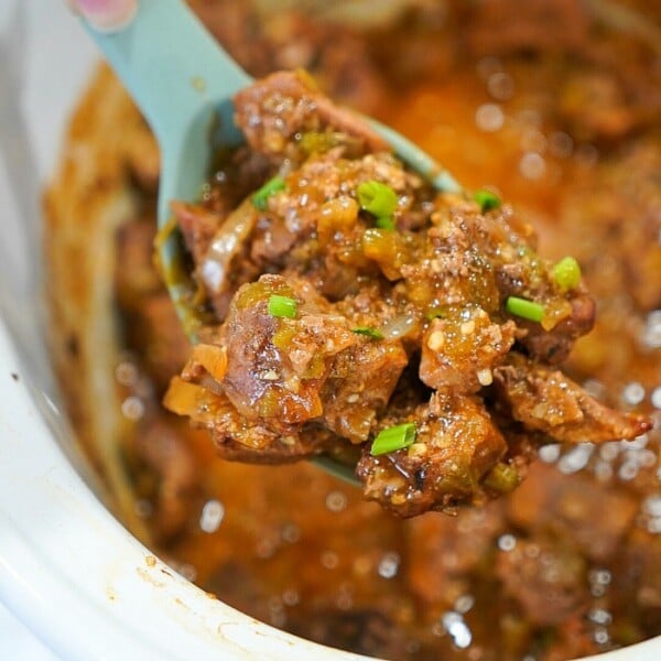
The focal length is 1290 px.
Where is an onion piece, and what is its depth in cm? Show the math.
Location: (227, 247)
Endpoints: (207, 291), (249, 198)
Span in pixels = √((249 - 207)² + (291 - 198)²) = 102 px
Real span ≈ 1.9 cm
Depth = focal length · real span / span in pixels = 1290 · 1.9 / 102 = 24.0 cm
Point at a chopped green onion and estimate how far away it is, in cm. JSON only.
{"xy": [393, 439], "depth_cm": 21.7}
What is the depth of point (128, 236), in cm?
31.0
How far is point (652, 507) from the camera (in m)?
0.282
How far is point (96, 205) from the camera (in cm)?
30.5
